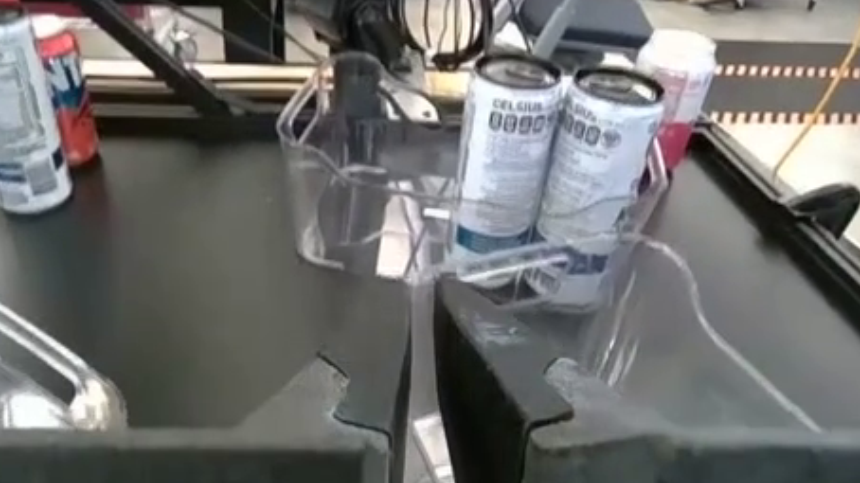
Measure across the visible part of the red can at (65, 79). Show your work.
Physical size ~ 12.8 cm
Edges: (50, 16), (86, 161)
Size in the image = sqrt((86 - 50)**2 + (161 - 16)**2) = 149 px
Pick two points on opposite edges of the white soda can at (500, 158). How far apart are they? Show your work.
Physical size ~ 5.1 cm
Edges: (460, 152), (546, 166)
Size in the image = sqrt((546 - 460)**2 + (166 - 152)**2) = 87 px
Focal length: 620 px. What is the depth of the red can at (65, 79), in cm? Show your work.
Depth = focal length * physical size / size in the image = 620 * 12.8 / 149 = 53.3 cm
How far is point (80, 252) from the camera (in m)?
0.462
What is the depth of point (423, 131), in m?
0.619
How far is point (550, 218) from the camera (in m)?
0.376
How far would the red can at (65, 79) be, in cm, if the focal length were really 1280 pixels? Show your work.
Depth = focal length * physical size / size in the image = 1280 * 12.8 / 149 = 110.0 cm
